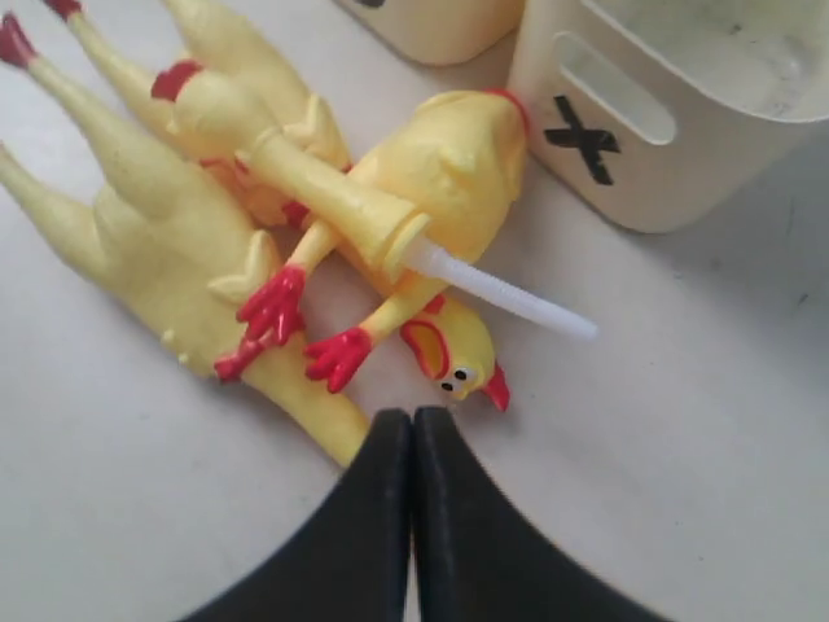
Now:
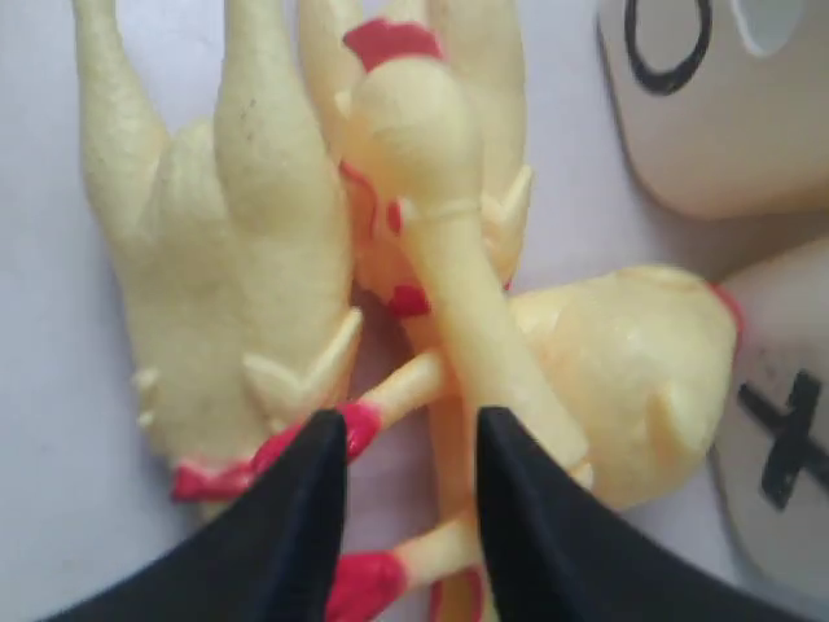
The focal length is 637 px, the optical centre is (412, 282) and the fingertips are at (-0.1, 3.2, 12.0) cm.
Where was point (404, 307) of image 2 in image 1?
[296, 216]
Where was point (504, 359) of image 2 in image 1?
[341, 193]
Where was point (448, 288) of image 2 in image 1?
[291, 179]
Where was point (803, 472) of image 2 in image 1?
[601, 153]
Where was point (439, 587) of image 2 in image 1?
[413, 343]
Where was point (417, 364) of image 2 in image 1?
[309, 233]
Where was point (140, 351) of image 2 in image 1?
[154, 325]
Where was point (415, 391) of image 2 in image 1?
[315, 246]
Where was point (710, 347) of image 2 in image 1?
[461, 114]
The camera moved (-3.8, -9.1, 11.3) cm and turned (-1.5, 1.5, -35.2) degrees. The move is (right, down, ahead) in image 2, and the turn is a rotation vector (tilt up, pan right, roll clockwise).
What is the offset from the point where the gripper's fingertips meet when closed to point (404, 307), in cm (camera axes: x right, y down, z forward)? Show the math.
In image 1: (296, 216)
Lens distortion: small
Corrected for the turn = (296, 216) rotated by (1.5, -1.5, 35.2) degrees = (344, 139)
Shift in y = 139 − 307 = -168 px
Pixels from centre = 139 − 282 = -143 px
Depth = (focal length × move down − pixels from centre × move ahead) / shift = (637 × (-9.1) − (-143) × 11.3) / (-168) = (-5796.7 − (-1615.9)) / (-168) = -4180.8 / (-168) = 24.9 cm
Right of the camera = (x − centre x) × depth / focal length = (404 − 412) × 24.9 / 637 = -0.3 cm
Down from the camera = (y − centre y) × depth / focal length = (307 − 282) × 24.9 / 637 = 1.0 cm
From the fingertips = (right, down, depth) − fingertips = (-0.3, 1.0, 24.9) − (-0.1, 3.2, 12.0) = (-0.2, -2.2, 12.9) cm
Between the fingers? no
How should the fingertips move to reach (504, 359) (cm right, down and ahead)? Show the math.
In image 1: (341, 193)
Lens distortion: small
Corrected for the turn = (341, 193) rotated by (1.5, -1.5, 35.2) degrees = (395, 147)
Shift in y = 147 − 359 = -212 px
Pixels from centre = 147 − 282 = -135 px
Depth = (focal length × move down − pixels from centre × move ahead) / shift = (637 × (-9.1) − (-135) × 11.3) / (-212) = (-5796.7 − (-1525.5)) / (-212) = -4271.2 / (-212) = 20.1 cm
Right of the camera = (x − centre x) × depth / focal length = (504 − 412) × 20.1 / 637 = 2.9 cm
Down from the camera = (y − centre y) × depth / focal length = (359 − 282) × 20.1 / 637 = 2.4 cm
From the fingertips = (right, down, depth) − fingertips = (2.9, 2.4, 20.1) − (-0.1, 3.2, 12.0) = (3.0, -0.8, 8.1) cm
Between the fingers? no
